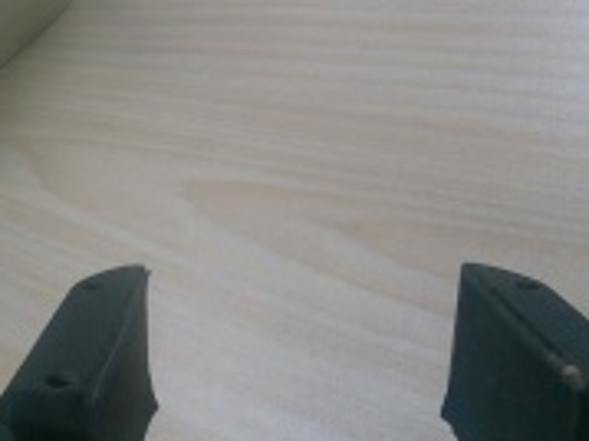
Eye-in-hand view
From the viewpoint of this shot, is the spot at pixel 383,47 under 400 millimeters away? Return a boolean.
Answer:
True
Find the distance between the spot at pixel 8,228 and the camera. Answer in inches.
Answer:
~8.8 inches.
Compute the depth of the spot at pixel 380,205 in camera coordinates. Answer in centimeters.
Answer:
~18.3 centimeters.
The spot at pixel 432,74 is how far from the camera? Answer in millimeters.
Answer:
~212 millimeters.
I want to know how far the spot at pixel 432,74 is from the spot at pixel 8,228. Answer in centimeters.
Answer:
~13.8 centimeters.
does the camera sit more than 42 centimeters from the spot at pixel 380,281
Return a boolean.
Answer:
False
